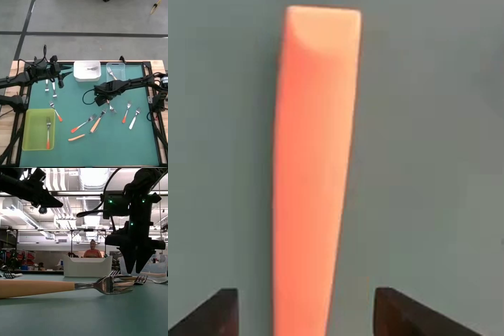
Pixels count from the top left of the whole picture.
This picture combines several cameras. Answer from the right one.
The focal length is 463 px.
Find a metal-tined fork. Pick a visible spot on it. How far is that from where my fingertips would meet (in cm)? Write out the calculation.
Where the fingertips would meet: pixel (317, 311), depth ≈ 10.9 cm
Metal-tined fork: pixel (310, 194), depth ≈ 12.3 cm
Forward = object depth - fingertip depth = 12.3 - 10.9 = 1.4 cm
Right of the fingertips ≈ -0.1 cm
Down from the fingertips ≈ -2.9 cm
Distance = √(forward² + right² + down²) = √(1.4² + (-0.1)² + (-2.9)²) = 3.2 cm
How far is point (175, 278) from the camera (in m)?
0.140
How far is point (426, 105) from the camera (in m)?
0.133
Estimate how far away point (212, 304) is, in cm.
9.4
